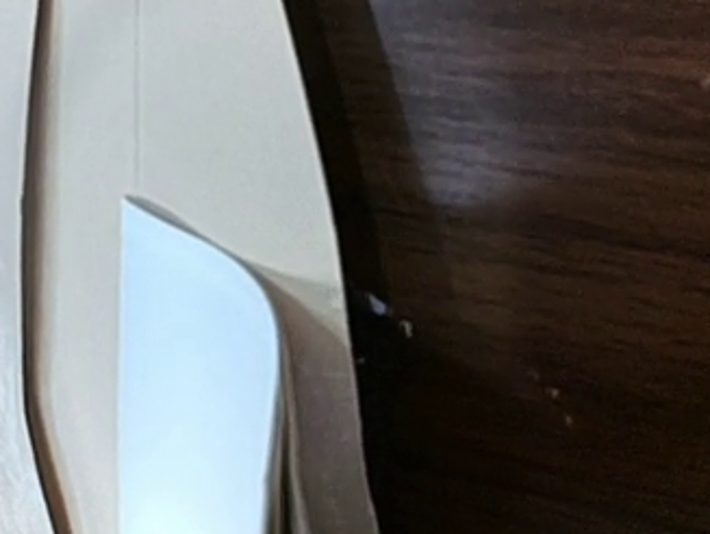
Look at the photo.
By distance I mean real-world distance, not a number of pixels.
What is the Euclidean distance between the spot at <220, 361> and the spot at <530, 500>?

47 millimetres.

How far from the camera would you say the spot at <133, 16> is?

97 millimetres.

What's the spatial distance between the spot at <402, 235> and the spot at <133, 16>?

49 millimetres.

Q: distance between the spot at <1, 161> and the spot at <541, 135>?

93 millimetres.

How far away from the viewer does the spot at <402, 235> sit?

88 millimetres.

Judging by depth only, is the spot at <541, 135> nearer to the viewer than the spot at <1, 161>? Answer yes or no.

Yes.

